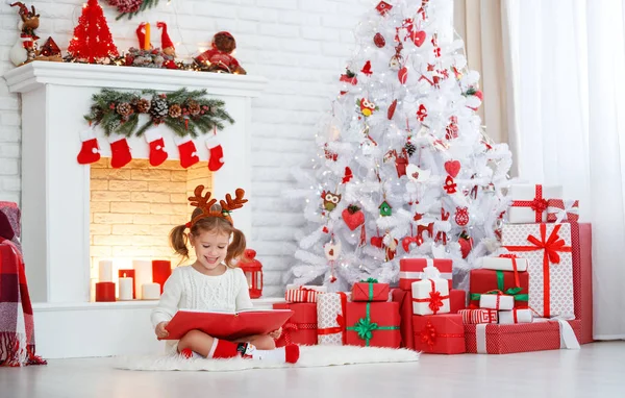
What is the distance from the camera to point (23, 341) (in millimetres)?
4262

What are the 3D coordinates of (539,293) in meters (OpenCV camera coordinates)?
(1.13, 0.47, 5.02)

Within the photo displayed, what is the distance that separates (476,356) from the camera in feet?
14.6

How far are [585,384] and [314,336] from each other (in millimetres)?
1967

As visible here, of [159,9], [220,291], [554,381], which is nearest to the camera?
[554,381]

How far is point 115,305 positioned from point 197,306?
1.14 m

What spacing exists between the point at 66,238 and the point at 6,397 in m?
2.24

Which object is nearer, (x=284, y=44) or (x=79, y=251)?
(x=79, y=251)

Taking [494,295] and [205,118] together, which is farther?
[205,118]

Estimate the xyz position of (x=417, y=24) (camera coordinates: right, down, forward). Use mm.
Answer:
(570, -950, 5477)

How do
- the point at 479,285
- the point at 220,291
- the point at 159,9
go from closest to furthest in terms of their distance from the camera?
the point at 220,291 → the point at 479,285 → the point at 159,9

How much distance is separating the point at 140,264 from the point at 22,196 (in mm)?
742

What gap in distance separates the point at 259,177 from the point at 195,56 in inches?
32.2

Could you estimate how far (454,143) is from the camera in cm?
533

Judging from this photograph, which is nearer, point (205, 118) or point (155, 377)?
point (155, 377)

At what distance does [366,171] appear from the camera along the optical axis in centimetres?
573

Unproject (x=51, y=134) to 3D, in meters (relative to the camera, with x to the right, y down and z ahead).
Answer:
(-1.37, -0.34, 5.29)

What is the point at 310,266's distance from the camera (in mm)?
5684

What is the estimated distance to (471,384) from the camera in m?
3.27

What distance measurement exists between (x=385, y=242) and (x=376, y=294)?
59 cm

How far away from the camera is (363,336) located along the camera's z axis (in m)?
4.81

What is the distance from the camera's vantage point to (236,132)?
5.76 m

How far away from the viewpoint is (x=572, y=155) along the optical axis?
554cm
